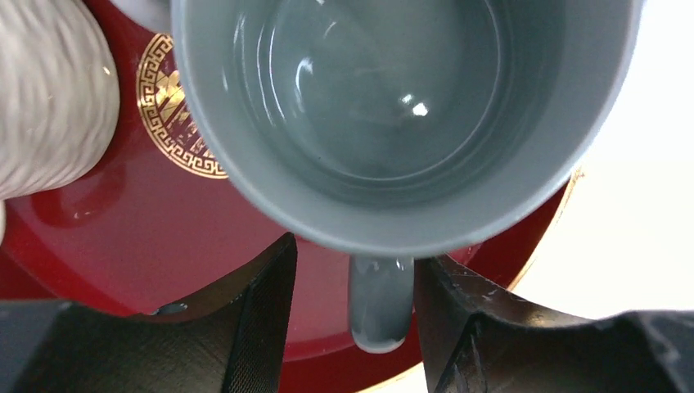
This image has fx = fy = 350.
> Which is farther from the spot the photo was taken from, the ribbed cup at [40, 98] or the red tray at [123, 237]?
The red tray
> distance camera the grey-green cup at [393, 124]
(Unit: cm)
~11.3 centimeters
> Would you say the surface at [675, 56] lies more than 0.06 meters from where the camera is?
Yep
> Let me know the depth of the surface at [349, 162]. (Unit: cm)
~11.4 centimeters
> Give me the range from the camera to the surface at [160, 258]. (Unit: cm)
~18.0 centimeters
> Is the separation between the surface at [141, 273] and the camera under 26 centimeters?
Yep
